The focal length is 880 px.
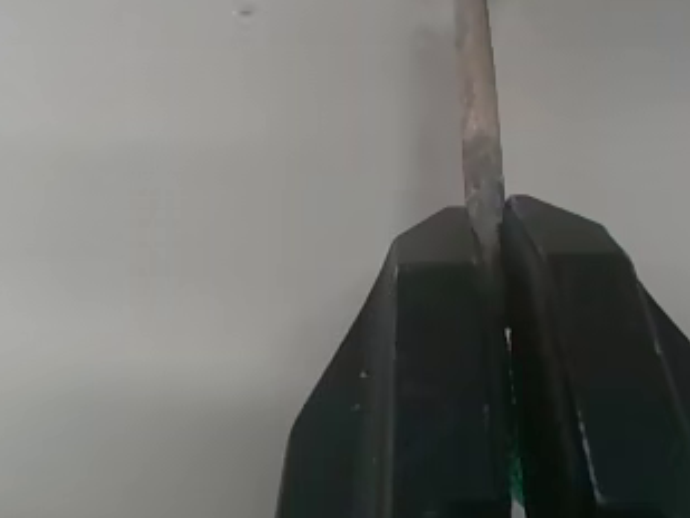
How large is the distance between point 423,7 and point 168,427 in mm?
68

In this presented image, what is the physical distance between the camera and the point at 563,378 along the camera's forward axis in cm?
6.6

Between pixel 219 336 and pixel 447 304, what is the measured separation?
4.5cm

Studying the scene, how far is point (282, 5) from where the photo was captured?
12.9 centimetres

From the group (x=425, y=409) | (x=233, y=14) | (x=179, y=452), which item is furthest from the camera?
(x=233, y=14)

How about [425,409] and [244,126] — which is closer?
[425,409]

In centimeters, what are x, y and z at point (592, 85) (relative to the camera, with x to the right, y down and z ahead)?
(3.6, -2.5, 12.2)

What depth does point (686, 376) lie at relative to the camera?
0.07 meters

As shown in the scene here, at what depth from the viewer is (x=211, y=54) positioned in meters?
0.13

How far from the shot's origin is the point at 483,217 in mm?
98

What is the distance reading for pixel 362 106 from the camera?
0.403 ft

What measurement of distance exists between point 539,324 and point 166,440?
0.05 m

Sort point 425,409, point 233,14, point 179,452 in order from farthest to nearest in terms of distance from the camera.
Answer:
point 233,14 → point 179,452 → point 425,409

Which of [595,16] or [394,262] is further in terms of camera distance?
[595,16]

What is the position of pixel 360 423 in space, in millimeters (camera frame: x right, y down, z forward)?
(1, 12, 68)

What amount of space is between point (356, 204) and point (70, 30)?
0.166 feet

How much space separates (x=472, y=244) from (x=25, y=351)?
0.196ft

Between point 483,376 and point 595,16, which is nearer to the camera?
point 483,376

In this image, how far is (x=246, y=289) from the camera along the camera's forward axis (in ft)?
0.38

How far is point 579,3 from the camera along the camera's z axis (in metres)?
0.13

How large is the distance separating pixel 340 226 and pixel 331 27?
3.1cm

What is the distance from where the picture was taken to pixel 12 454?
11.0 cm

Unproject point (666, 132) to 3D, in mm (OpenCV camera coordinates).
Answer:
(45, -18, 120)
